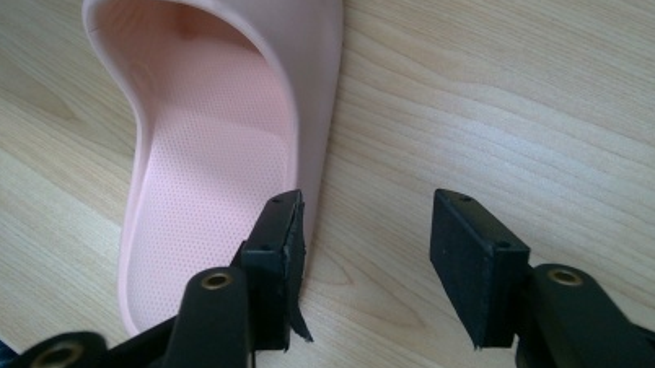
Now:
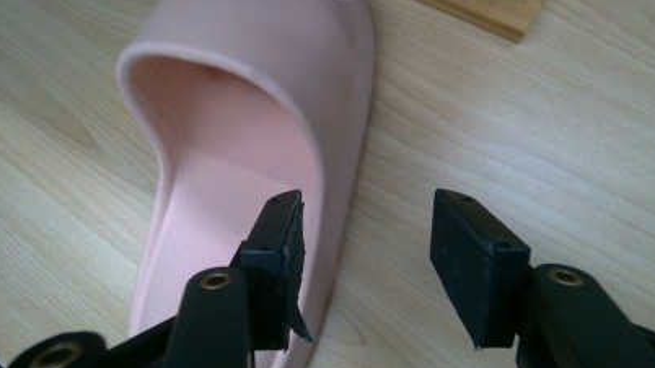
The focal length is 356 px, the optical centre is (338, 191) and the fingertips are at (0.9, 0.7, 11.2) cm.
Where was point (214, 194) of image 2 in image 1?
[192, 147]
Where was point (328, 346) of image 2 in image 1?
[315, 288]
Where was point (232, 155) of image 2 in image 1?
[208, 107]
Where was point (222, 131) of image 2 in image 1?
[197, 86]
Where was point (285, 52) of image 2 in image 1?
out of view
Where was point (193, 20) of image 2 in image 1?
out of view
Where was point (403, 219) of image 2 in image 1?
[381, 160]
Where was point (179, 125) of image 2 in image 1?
[154, 81]
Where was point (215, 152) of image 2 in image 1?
[192, 105]
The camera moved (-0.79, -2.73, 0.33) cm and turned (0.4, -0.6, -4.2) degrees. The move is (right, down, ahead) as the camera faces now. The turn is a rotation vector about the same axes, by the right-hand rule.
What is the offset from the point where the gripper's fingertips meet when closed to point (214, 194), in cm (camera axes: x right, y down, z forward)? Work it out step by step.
Same point in image 1: (192, 147)
Lens distortion: small
With the camera's turn undone = (192, 147) rotated by (-0.4, 0.6, 4.2) degrees = (200, 139)
Shift in y = 139 - 194 = -55 px
Pixels from centre = 139 - 191 = -52 px
Depth = (focal length × move down - pixels from centre × move ahead) / shift = (356 × (-2.73) - (-52) × 0.33) / (-55) = (-971.88 - (-17.16)) / (-55) = -954.72 / (-55) = 17.4 cm
Right of the camera = (x - centre x) × depth / focal length = (214 - 338) × 17.4 / 356 = -6.1 cm
Down from the camera = (y - centre y) × depth / focal length = (194 - 191) × 17.4 / 356 = 0.1 cm
Offset = (right, down, depth) - fingertips = (-6.1, 0.1, 17.4) - (0.9, 0.7, 11.2) = (-7.0, -0.6, 6.2) cm
Between the fingers? no
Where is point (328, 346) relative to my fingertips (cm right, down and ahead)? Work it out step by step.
Same point in image 1: (315, 288)
Lens distortion: small
With the camera's turn undone = (315, 288) rotated by (-0.4, 0.6, 4.2) degrees = (312, 289)
Shift in y = 289 - 346 = -57 px
Pixels from centre = 289 - 191 = 98 px
Depth = (focal length × move down - pixels from centre × move ahead) / shift = (356 × (-2.73) - 98 × 0.33) / (-57) = (-971.88 - 32.34) / (-57) = -1004.22 / (-57) = 17.6 cm
Right of the camera = (x - centre x) × depth / focal length = (328 - 338) × 17.6 / 356 = -0.5 cm
Down from the camera = (y - centre y) × depth / focal length = (346 - 191) × 17.6 / 356 = 7.7 cm
Offset = (right, down, depth) - fingertips = (-0.5, 7.7, 17.6) - (0.9, 0.7, 11.2) = (-1.4, 7.0, 6.4) cm
Between the fingers? no
